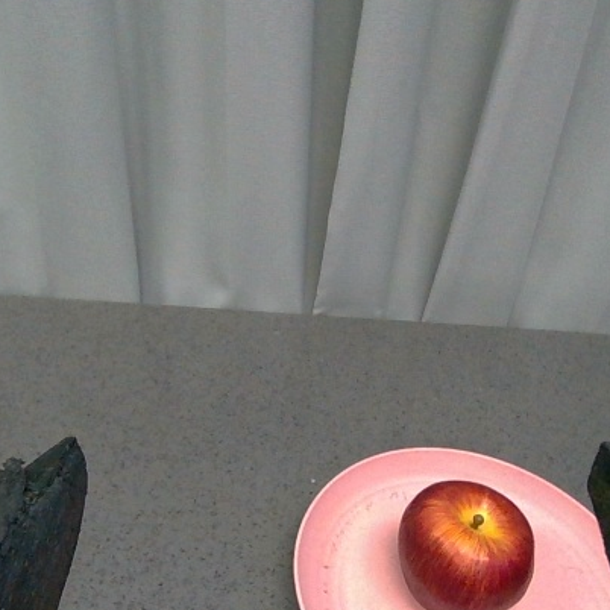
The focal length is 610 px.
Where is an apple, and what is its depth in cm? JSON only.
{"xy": [465, 550], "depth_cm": 34.2}
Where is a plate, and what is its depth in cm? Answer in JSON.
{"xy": [352, 584], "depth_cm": 39.3}
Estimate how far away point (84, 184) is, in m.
0.62
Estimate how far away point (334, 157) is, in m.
0.61
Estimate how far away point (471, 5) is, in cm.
53.0
